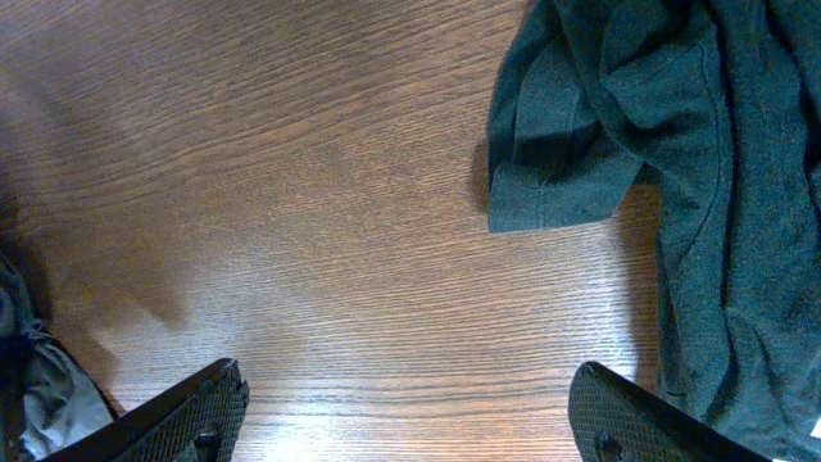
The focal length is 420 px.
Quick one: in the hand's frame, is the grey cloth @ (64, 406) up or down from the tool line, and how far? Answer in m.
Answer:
down 0.167
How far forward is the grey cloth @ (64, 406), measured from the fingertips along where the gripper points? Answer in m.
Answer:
0.143
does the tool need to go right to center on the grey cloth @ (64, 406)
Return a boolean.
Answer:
False
